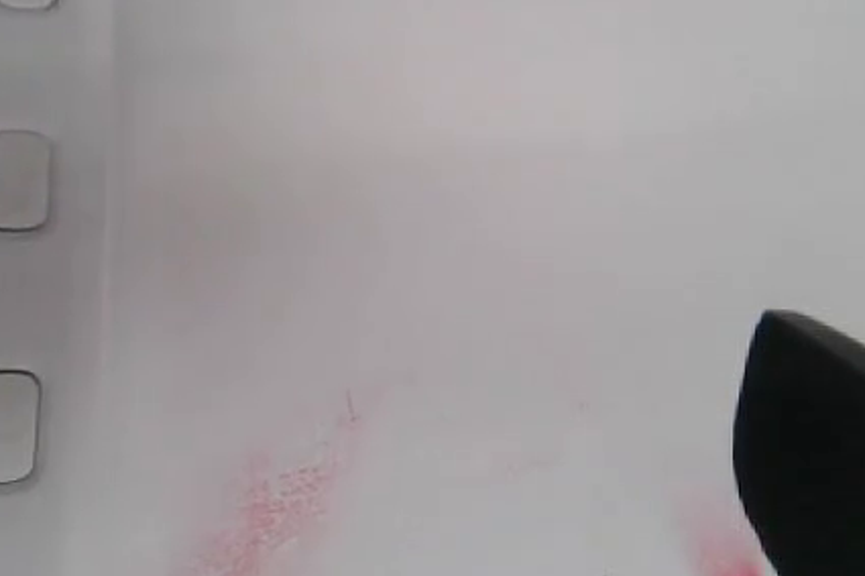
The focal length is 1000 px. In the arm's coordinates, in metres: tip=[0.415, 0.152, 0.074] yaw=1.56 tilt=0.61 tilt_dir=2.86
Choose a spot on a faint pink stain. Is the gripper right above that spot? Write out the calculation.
Faint pink stain: at (241, 566)
Going straight down, the gripper lands at: (241, 409)
Gap right in the image ≈ 0.000 m
Gap up in the image ≈ -0.030 m
Image right, in the arm's axes = (cos(yaw), sin(yaw)) = (cos(1.56), sin(1.56)) = (0.011, 1.000)
Image up, in the arm's axes = (-sin(yaw), cos(yaw)) = (-1.000, 0.011)
Move = gap right × image right + gap up × image up = 0.000 × (0.011, 1.000) + (-0.030) × (-1.000, 0.011) = (0.030, 0.000) m
New position = tip + move = (0.415, 0.152) + (0.030, 0.000) = (0.445, 0.152) m
Distance to move = √(0.030² + 0.000²) = 0.030 m
Lined up (within 0.02 m)? 0.030 ≥ 0.02, so no
